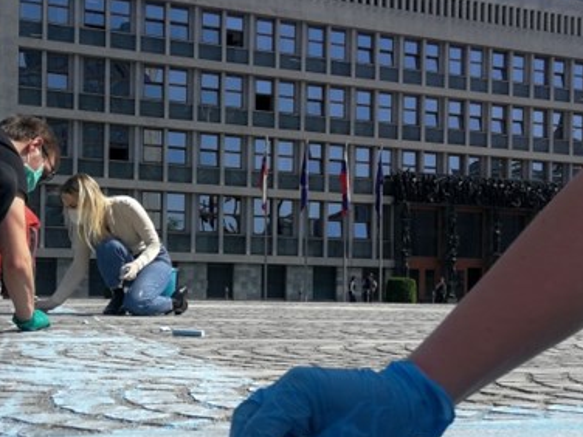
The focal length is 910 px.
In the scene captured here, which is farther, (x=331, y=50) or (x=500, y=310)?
(x=331, y=50)

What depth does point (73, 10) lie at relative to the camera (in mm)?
39688

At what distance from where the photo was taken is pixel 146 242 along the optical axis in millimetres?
9072

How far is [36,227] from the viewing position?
15.4 m

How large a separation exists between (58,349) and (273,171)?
37.8 m

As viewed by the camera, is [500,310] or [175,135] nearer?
[500,310]

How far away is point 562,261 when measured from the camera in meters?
1.32

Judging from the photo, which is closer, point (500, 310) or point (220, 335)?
point (500, 310)

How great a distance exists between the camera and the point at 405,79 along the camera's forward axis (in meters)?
45.5

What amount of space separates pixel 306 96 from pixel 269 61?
2.45 m

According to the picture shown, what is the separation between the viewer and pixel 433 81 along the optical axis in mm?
46150

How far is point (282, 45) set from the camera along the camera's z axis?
43201 millimetres

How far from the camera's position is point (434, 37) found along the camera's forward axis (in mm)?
45789

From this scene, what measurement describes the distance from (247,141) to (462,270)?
12.9 meters

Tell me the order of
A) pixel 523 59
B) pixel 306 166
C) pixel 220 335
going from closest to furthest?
pixel 220 335
pixel 306 166
pixel 523 59

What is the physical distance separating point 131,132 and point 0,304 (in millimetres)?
26512

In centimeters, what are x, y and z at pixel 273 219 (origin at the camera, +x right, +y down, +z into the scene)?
(-82, 4, 4197)

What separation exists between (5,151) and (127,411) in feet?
7.60

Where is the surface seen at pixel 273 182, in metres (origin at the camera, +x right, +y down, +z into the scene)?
(-0.82, -1.69, 42.17)

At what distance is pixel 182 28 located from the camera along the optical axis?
137 feet

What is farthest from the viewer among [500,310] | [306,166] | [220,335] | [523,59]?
[523,59]

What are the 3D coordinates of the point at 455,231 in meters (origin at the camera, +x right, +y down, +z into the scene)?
(8.19, 0.66, 45.39)

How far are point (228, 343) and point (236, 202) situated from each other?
3621cm
